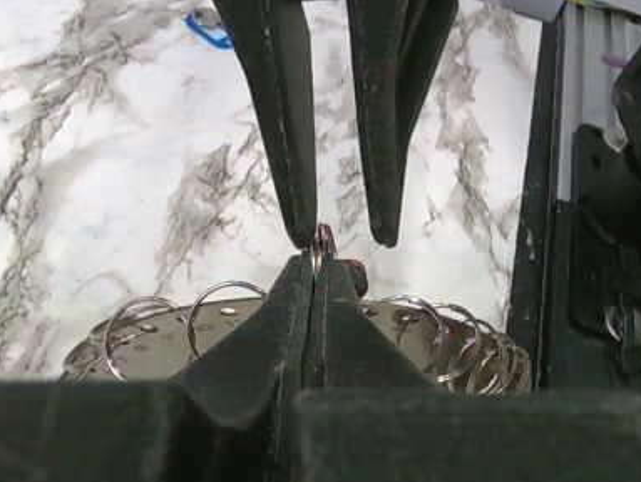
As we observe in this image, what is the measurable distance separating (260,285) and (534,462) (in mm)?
357

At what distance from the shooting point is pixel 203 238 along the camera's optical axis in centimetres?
39.7

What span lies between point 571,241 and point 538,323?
7.4 centimetres

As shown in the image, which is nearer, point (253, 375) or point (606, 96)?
point (253, 375)

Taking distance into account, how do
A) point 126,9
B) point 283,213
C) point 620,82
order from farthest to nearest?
point 126,9 → point 620,82 → point 283,213

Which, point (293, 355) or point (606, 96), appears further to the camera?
point (606, 96)

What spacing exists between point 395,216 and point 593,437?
0.12m

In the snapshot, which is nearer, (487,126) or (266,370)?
(266,370)

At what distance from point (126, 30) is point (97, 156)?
130 mm

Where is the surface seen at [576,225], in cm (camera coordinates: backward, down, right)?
(-45.6, -1.1, 18.1)

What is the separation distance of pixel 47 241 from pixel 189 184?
9.1 centimetres

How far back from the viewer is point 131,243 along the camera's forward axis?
385 mm

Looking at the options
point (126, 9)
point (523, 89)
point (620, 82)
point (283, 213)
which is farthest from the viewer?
point (523, 89)

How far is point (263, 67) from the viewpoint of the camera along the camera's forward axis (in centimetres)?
14.1

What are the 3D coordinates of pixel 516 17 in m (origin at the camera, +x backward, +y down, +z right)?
(-0.616, -0.217, 0.191)

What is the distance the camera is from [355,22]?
0.13m

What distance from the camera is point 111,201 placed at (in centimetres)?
39.9

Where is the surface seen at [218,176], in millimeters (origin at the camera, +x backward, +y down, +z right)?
(-427, -42, -66)

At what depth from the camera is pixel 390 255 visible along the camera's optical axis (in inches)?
16.39

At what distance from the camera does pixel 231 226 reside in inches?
15.99

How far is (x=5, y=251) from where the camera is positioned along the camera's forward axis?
0.37 metres

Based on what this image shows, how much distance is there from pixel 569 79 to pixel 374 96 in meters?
0.49

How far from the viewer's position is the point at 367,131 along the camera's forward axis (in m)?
0.14
